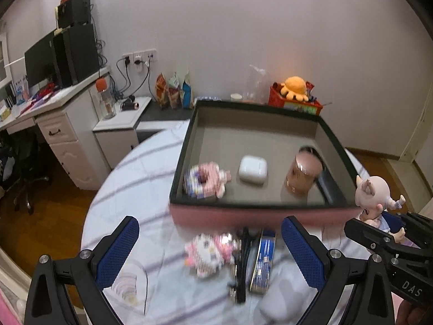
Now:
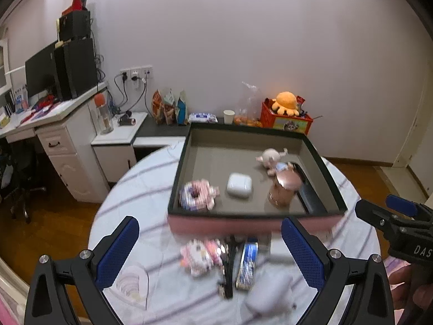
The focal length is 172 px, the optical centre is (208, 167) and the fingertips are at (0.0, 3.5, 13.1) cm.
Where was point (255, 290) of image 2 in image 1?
[271, 293]
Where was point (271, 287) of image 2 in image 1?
[289, 289]
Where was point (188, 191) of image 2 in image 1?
[194, 176]
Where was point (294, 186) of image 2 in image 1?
[315, 171]
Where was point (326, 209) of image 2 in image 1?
[346, 199]
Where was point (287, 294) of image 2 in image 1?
[308, 298]
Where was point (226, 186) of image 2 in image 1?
[238, 170]
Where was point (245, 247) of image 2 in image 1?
[261, 243]
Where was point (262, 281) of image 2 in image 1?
[279, 282]
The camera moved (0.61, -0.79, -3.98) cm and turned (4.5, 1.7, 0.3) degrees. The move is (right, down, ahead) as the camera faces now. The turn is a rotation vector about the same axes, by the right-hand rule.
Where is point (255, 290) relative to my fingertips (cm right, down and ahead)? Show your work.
Match in image 1: (271, 293)
Lens distortion: too large to triangulate
Depth ≈ 16.4 cm
Right of the camera ≈ 5.7 cm
Down from the camera ≈ 14.9 cm
From the fingertips = (right, down, depth) − fingertips = (5.7, 14.9, 16.4) − (0.0, 3.5, 13.1) = (5.7, 11.4, 3.3) cm
Between the fingers? no
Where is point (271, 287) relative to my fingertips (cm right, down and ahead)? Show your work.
Match in image 1: (289, 289)
Lens distortion: too large to triangulate
Depth ≈ 15.1 cm
Right of the camera ≈ 7.1 cm
Down from the camera ≈ 13.6 cm
From the fingertips = (right, down, depth) − fingertips = (7.1, 13.6, 15.1) − (0.0, 3.5, 13.1) = (7.1, 10.1, 2.0) cm
Between the fingers? no
